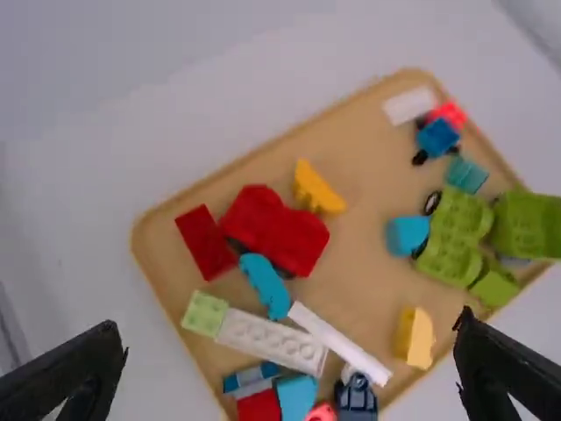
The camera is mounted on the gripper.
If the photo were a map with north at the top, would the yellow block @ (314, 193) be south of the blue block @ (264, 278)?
no
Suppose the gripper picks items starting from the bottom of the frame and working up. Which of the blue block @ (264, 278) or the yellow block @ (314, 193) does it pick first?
the blue block
